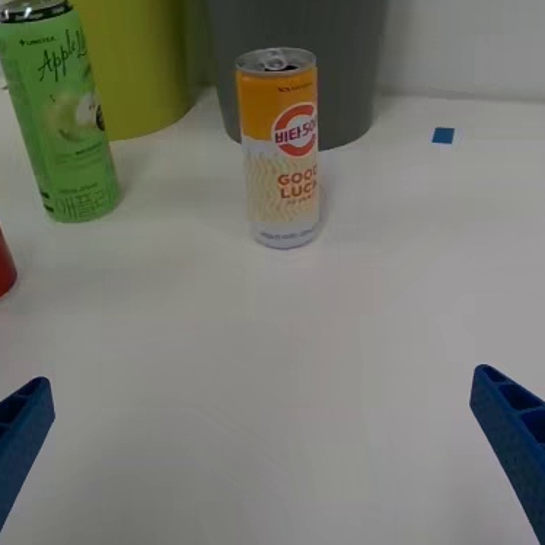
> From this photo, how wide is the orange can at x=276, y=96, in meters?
0.049 m
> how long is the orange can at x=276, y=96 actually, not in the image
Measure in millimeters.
140 mm
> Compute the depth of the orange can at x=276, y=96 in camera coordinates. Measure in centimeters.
35.6 cm
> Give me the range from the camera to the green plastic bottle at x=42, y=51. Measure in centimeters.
39.5 cm
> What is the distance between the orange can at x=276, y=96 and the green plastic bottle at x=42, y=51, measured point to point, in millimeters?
171 mm
